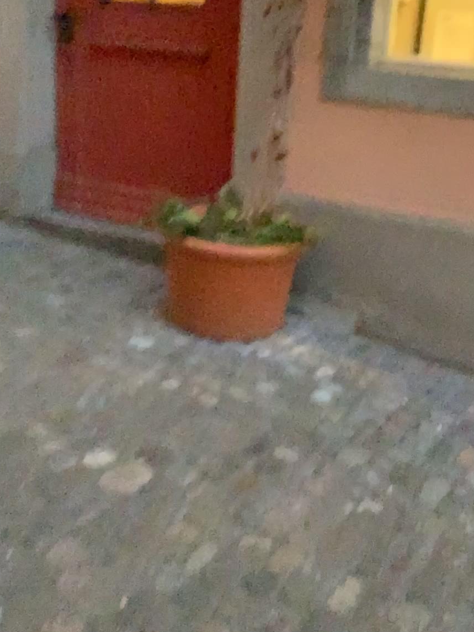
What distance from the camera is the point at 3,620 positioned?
1.72 meters

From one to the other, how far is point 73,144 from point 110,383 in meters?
1.81

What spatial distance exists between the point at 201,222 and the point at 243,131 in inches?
16.2

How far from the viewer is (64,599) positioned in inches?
70.5

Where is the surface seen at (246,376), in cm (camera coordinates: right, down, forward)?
(3, 20, 290)

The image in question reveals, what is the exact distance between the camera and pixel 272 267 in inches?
120

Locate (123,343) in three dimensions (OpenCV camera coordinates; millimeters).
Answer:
(-384, 91, 3035)

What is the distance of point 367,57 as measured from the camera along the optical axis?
3.15 m

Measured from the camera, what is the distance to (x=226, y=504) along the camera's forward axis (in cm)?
217

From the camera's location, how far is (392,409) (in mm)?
2773

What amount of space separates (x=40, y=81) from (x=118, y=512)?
8.43 feet

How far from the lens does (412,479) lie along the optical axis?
7.81 feet

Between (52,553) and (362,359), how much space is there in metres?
1.53

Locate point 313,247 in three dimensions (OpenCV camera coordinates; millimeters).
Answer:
(290, -260, 3345)

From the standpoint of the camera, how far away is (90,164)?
415cm

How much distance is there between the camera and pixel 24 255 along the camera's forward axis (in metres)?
3.81
